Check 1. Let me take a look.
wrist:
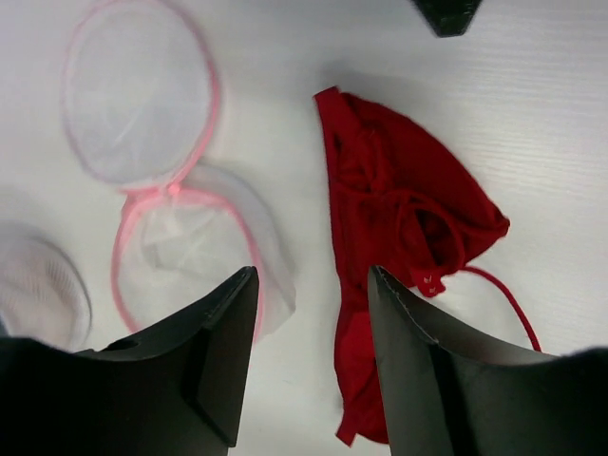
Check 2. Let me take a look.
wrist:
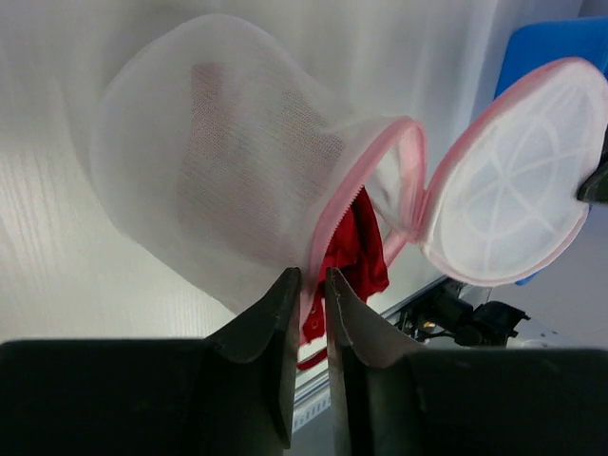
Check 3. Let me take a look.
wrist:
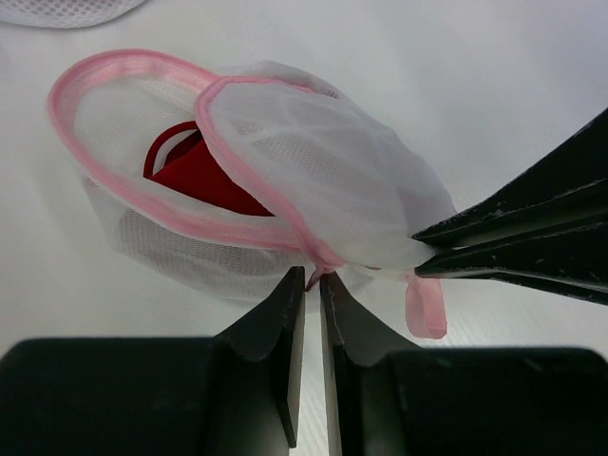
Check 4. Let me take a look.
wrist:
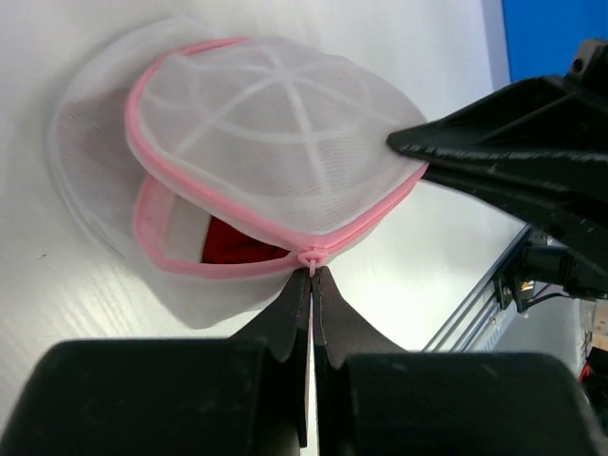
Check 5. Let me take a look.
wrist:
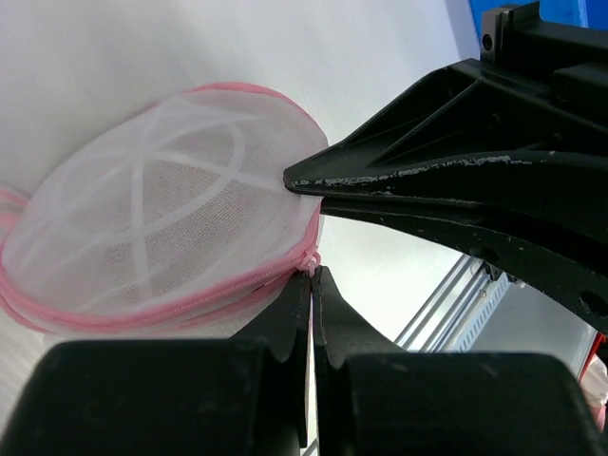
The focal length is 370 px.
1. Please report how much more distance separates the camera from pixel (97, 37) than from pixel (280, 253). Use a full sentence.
The front-to-back separation from pixel (280, 253) back to pixel (97, 37) is 87 mm.
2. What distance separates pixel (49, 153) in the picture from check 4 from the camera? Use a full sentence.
The distance from the camera to pixel (49, 153) in the picture from check 4 is 190 mm.
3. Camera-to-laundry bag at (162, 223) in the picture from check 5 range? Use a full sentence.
The distance from the camera to the laundry bag at (162, 223) in the picture from check 5 is 162 mm.
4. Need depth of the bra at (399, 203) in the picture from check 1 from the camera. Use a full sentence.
The bra at (399, 203) in the picture from check 1 has a depth from the camera of 267 mm.
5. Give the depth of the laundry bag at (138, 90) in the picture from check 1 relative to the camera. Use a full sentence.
The laundry bag at (138, 90) in the picture from check 1 appears at a camera distance of 325 mm.
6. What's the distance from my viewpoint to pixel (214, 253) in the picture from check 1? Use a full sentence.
The camera sees pixel (214, 253) in the picture from check 1 at a depth of 339 mm.
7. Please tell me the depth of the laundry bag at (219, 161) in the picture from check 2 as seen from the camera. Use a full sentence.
The laundry bag at (219, 161) in the picture from check 2 lies at roughly 169 mm from the camera.
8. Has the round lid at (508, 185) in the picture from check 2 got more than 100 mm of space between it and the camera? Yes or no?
Yes
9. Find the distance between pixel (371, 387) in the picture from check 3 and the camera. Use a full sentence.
In camera coordinates, pixel (371, 387) in the picture from check 3 has a depth of 43 mm.
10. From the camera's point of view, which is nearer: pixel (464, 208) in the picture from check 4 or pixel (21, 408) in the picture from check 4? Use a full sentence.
Comparing pixel (464, 208) in the picture from check 4 and pixel (21, 408) in the picture from check 4, the smaller distance from the camera belongs to pixel (21, 408) in the picture from check 4.
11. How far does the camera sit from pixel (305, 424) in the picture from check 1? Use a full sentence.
Pixel (305, 424) in the picture from check 1 is at a depth of 399 mm.
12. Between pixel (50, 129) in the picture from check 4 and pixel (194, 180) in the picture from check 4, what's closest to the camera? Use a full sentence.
Of the two, pixel (50, 129) in the picture from check 4 and pixel (194, 180) in the picture from check 4, the one nearest the camera is pixel (194, 180) in the picture from check 4.
